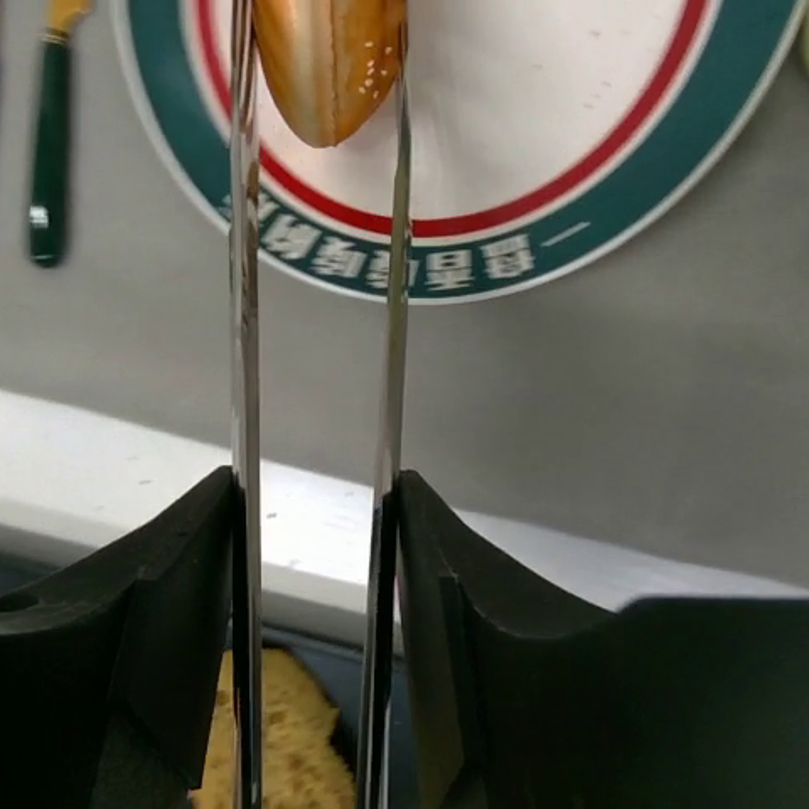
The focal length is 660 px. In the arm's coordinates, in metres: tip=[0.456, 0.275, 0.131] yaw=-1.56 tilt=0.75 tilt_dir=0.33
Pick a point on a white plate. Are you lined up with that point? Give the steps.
White plate: at (597, 101)
Spot straight below the gripper: (399, 414)
Gap right in the picture ≈ 0.059 m
Gap up in the picture ≈ 0.099 m
Picture right, in the arm's axes = (cos(yaw), sin(yaw)) = (cos(-1.56), sin(-1.56)) = (0.011, -1.000)
Picture up, in the arm's axes = (-sin(yaw), cos(yaw)) = (1.000, 0.011)
Move = gap right × picture right + gap up × picture up = 0.059 × (0.011, -1.000) + 0.099 × (1.000, 0.011) = (0.100, -0.058) m
New position = tip + move = (0.456, 0.275) + (0.100, -0.058) = (0.556, 0.217) m
Distance to move = √(0.100² + (-0.058)²) = 0.116 m
Lined up (within 0.02 m)? 0.116 ≥ 0.02, so no
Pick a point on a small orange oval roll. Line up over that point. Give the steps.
Small orange oval roll: at (327, 59)
Spot straight below the gripper: (399, 414)
Gap right in the picture ≈ -0.007 m
Gap up in the picture ≈ 0.099 m
Picture right, in the arm's axes = (cos(yaw), sin(yaw)) = (cos(-1.56), sin(-1.56)) = (0.011, -1.000)
Picture up, in the arm's axes = (-sin(yaw), cos(yaw)) = (1.000, 0.011)
Move = gap right × picture right + gap up × picture up = -0.007 × (0.011, -1.000) + 0.099 × (1.000, 0.011) = (0.099, 0.008) m
New position = tip + move = (0.456, 0.275) + (0.099, 0.008) = (0.555, 0.283) m
Distance to move = √(0.099² + 0.008²) = 0.099 m
Lined up before the move (within 0.02 m)? 0.099 ≥ 0.02, so no
